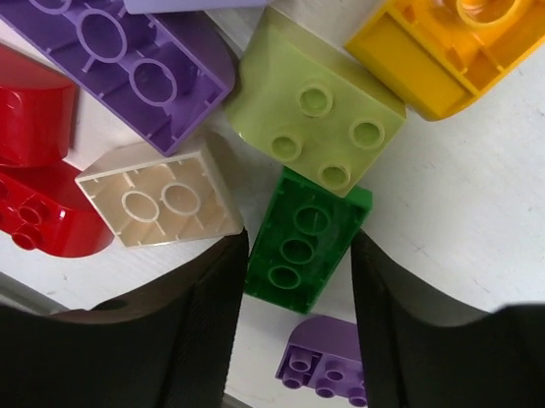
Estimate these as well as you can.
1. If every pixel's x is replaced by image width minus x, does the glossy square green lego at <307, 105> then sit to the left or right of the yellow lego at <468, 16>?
Right.
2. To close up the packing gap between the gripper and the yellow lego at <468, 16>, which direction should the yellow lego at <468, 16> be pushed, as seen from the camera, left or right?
Left.
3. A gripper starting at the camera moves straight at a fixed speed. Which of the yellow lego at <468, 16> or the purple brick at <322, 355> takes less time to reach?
The yellow lego.
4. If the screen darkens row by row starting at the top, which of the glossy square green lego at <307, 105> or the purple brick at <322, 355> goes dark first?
The glossy square green lego.
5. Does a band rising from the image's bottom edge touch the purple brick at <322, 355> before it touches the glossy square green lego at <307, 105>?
Yes.
